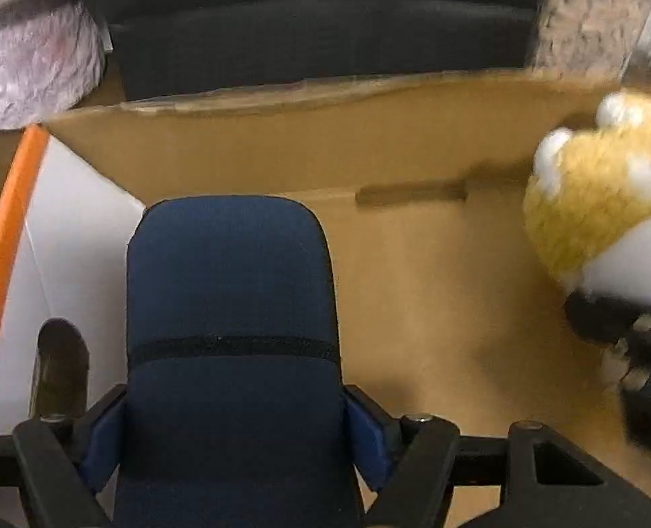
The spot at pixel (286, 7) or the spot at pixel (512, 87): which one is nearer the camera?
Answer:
The spot at pixel (512, 87).
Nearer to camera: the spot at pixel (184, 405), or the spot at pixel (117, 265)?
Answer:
The spot at pixel (184, 405).
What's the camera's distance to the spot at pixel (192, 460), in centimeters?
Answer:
12.1 cm.
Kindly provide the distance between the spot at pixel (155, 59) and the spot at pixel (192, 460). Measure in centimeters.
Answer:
23.3 cm.
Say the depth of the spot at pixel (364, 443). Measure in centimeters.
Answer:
12.2 cm.
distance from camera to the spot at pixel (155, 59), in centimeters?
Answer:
26.4 cm.
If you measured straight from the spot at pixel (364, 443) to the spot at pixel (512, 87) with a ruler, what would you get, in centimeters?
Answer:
17.0 cm.
